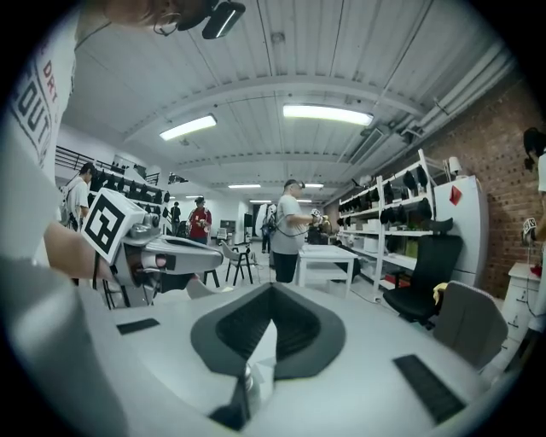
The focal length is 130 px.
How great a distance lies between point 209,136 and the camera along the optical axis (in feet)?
7.360

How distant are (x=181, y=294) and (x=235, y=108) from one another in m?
2.958

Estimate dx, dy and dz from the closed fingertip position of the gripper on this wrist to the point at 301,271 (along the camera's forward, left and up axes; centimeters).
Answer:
(109.5, -26.4, -46.5)

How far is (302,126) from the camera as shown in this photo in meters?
2.054

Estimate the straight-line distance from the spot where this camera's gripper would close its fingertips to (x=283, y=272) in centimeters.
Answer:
138.0

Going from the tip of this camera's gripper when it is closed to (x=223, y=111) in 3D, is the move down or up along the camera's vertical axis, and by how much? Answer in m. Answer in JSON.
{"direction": "up", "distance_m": 1.828}

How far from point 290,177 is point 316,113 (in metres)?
2.928

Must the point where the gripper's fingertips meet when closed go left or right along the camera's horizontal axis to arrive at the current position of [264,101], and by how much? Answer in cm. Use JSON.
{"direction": "left", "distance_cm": 16.7}

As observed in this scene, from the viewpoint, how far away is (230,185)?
429.5 centimetres

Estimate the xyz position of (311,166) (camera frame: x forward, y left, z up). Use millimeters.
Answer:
(3434, -1034, 1526)

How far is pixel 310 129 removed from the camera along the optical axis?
2.099 meters

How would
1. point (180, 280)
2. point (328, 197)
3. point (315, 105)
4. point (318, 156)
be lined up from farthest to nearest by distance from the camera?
point (328, 197) → point (318, 156) → point (315, 105) → point (180, 280)

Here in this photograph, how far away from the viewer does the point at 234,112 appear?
1701mm

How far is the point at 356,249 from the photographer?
256.0cm

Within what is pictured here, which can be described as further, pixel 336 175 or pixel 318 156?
pixel 336 175

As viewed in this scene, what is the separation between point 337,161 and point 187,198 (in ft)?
16.926

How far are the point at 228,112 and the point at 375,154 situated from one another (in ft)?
9.773

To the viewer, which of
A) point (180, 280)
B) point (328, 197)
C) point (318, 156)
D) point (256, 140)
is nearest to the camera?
point (180, 280)

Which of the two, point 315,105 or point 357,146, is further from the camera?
point 357,146

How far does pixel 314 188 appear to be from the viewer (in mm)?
4376

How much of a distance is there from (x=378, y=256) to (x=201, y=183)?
17.353ft

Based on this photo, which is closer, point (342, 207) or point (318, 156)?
point (318, 156)

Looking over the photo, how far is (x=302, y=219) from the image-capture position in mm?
1289

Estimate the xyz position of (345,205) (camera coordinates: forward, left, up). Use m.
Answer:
(3.320, -1.970, 0.396)

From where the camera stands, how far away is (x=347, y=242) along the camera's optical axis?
9.906 feet

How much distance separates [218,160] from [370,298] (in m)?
4.492

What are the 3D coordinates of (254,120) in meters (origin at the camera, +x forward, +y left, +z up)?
(1.934, 0.371, 1.752)
